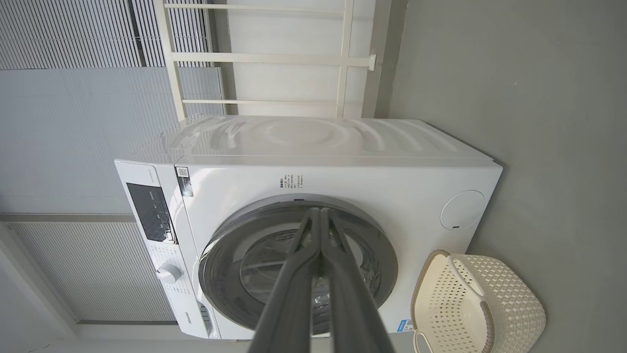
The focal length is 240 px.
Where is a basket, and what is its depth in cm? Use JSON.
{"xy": [490, 304], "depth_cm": 38.1}
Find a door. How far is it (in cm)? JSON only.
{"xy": [216, 264], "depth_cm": 51.6}
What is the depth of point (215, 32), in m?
1.029
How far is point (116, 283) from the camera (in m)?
1.502
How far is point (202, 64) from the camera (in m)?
1.054
